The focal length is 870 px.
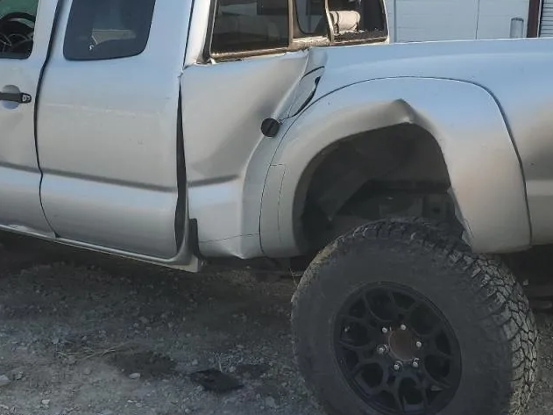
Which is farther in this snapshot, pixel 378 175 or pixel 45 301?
pixel 45 301

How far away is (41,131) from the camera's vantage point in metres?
3.91

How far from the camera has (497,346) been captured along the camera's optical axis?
9.08 feet

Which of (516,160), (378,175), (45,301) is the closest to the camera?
(516,160)

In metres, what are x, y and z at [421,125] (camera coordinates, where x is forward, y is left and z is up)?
(2.87, -0.48, 0.27)

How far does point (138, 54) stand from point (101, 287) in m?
1.74

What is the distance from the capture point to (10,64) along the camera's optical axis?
401 centimetres

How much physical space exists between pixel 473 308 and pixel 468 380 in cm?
25

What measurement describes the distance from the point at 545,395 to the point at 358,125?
1.49 meters

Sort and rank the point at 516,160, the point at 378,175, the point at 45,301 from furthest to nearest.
the point at 45,301 > the point at 378,175 > the point at 516,160

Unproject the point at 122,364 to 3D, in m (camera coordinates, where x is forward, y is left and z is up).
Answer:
(3.94, 0.69, -0.70)

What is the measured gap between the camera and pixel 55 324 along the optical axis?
441 cm

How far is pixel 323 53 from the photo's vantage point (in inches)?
129

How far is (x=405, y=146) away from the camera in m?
3.25

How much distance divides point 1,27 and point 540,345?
3074 millimetres

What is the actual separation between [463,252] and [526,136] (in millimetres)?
448

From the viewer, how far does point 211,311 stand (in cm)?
457

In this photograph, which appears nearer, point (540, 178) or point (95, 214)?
point (540, 178)

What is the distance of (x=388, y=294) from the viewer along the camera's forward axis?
3031 millimetres

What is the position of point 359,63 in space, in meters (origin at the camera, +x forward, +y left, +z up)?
(3.12, -0.30, 0.52)

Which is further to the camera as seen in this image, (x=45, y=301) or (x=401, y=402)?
(x=45, y=301)

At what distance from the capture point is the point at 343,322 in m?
3.13

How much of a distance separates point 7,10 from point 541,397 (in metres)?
3.09
